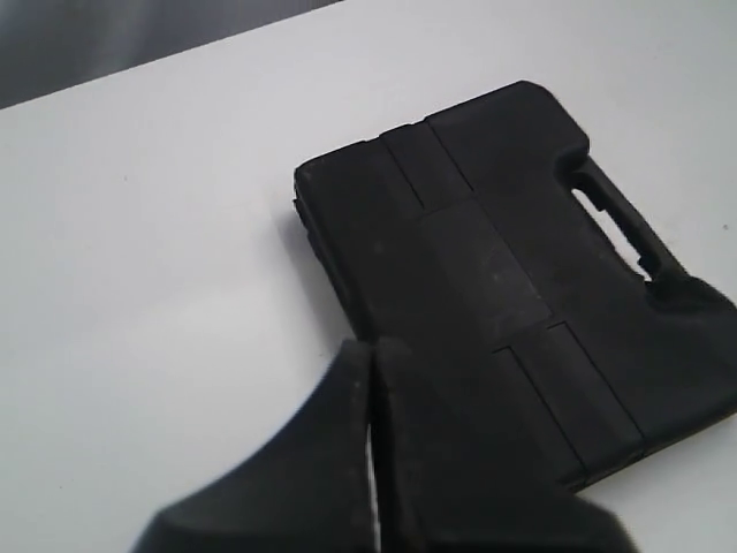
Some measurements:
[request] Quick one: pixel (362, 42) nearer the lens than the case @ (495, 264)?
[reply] No.
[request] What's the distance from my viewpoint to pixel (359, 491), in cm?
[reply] Around 6.3 centimeters.
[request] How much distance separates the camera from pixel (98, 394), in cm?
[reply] Approximately 39.9 centimeters.
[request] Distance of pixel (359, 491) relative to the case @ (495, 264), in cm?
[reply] The distance is about 30.7 centimeters.
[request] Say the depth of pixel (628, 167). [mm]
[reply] Its depth is about 457 millimeters.
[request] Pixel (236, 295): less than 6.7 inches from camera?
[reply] No.
